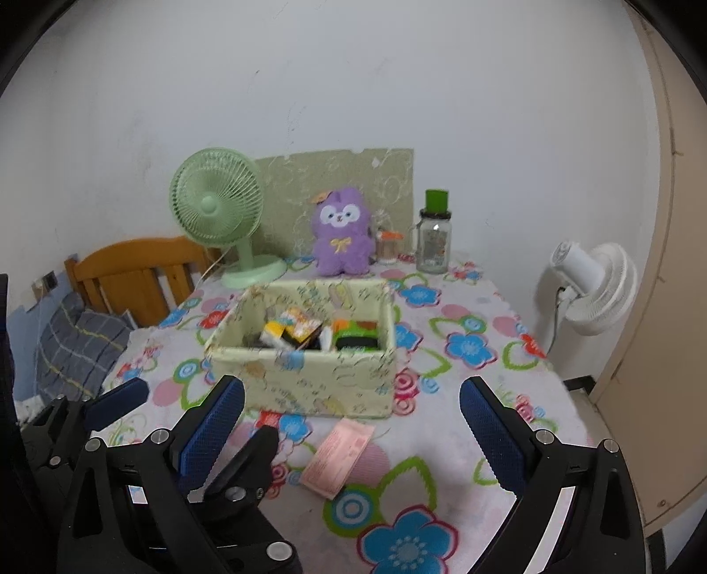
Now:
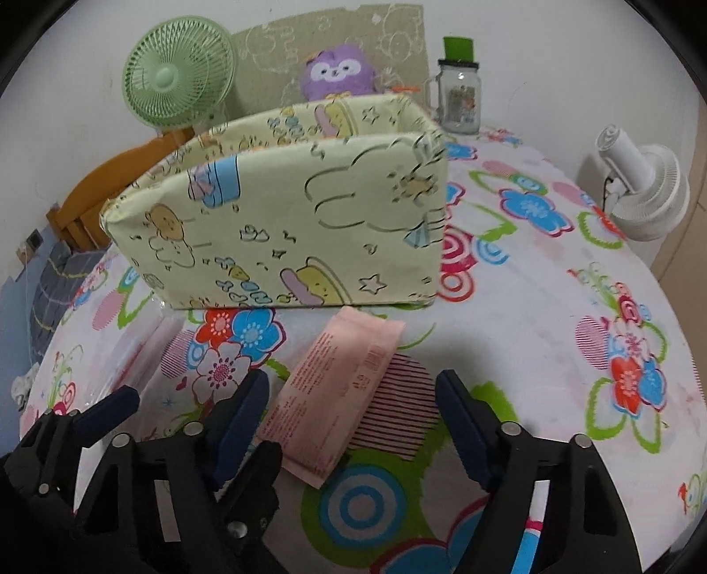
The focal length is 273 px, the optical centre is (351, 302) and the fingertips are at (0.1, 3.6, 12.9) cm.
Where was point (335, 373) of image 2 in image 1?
[339, 450]
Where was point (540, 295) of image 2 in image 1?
[455, 410]
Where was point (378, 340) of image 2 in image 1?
[361, 435]
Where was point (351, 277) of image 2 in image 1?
[349, 405]
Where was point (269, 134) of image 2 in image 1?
[298, 296]
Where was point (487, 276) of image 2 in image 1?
[424, 401]
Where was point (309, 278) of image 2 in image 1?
[328, 403]
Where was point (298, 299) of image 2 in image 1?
[320, 412]
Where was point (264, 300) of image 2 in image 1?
[301, 411]
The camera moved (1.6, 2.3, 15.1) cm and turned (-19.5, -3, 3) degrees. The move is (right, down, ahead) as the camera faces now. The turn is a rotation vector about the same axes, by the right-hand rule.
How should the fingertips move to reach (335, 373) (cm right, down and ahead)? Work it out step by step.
In image 1: (339, 450)
Lens distortion: too large to triangulate
Depth by eye ≈ 12.5 cm
Right of the camera = (x - centre x) * depth / focal length = (335 - 351) * 12.5 / 273 = -0.7 cm
Down from the camera = (y - centre y) * depth / focal length = (373 - 302) * 12.5 / 273 = 3.3 cm
Offset = (right, down, depth) - fingertips = (-0.7, 3.3, 12.5) - (0.1, 3.6, 12.9) = (-0.8, -0.3, -0.4) cm
If I closed now, would that point be between the fingertips? yes
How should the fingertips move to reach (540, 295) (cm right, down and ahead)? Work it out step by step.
In image 1: (455, 410)
Lens distortion: too large to triangulate
Depth by eye ≈ 14.7 cm
Right of the camera ≈ 12.4 cm
Down from the camera ≈ -0.5 cm
Offset = (right, down, depth) - fingertips = (12.4, -0.5, 14.7) - (0.1, 3.6, 12.9) = (12.3, -4.1, 1.8) cm
If I closed now, would that point be between the fingertips? no
